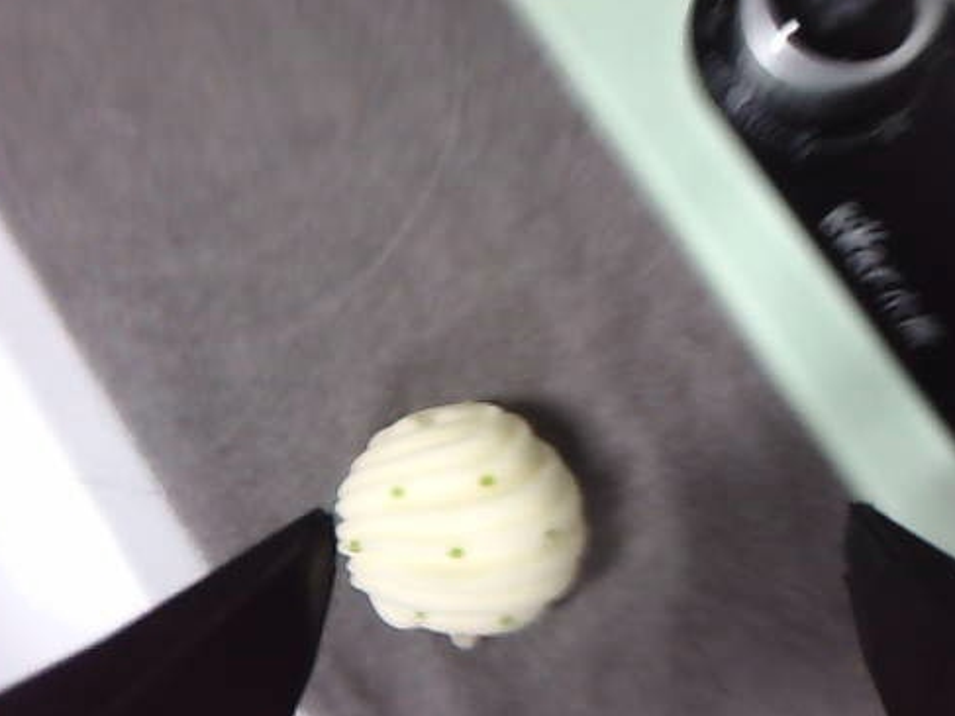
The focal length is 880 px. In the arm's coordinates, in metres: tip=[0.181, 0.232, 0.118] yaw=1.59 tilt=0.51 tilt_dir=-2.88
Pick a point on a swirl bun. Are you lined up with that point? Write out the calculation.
Swirl bun: pixel (461, 518)
Going straight down, the gripper lands at: (639, 493)
Error right in the picture ~ -0.036 m
Error up in the picture ~ -0.004 m
Picture right, in the arm's axes = (cos(yaw), sin(yaw)) = (cos(1.59), sin(1.59)) = (-0.019, 1.000)
Picture up, in the arm's axes = (-sin(yaw), cos(yaw)) = (-1.000, -0.019)
Move = error right * picture right + error up * picture up = -0.036 * (-0.019, 1.000) + (-0.004) * (-1.000, -0.019) = (0.005, -0.036) m
New position = tip + move = (0.181, 0.232) + (0.005, -0.036) = (0.186, 0.196) m
Distance to move = sqrt(0.005**2 + (-0.036)**2) = 0.036 m
Lined up (within 0.02 m)? 0.036 >= 0.02, so no
